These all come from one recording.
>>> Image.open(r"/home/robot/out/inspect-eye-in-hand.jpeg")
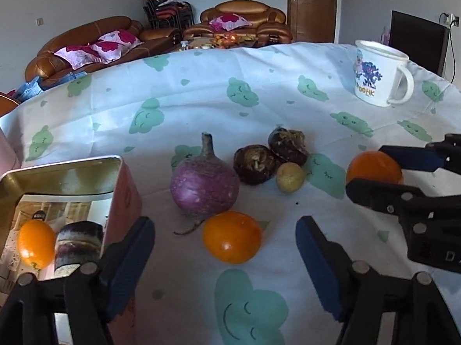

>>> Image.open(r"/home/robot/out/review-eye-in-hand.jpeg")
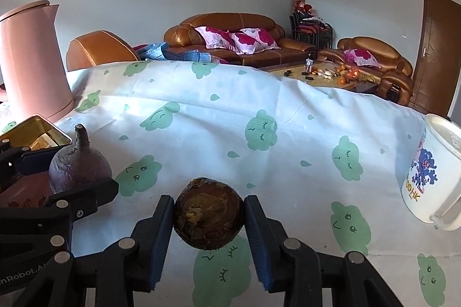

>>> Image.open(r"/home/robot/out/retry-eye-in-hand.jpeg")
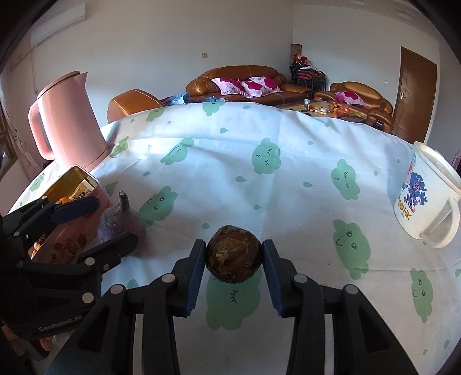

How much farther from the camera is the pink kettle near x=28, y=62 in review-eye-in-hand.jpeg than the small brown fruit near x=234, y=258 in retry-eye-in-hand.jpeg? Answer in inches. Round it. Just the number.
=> 6
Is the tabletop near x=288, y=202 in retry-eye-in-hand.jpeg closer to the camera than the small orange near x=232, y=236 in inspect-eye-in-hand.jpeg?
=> Nope
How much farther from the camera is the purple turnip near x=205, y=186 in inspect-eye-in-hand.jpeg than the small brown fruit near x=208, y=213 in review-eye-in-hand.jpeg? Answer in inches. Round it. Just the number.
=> 2
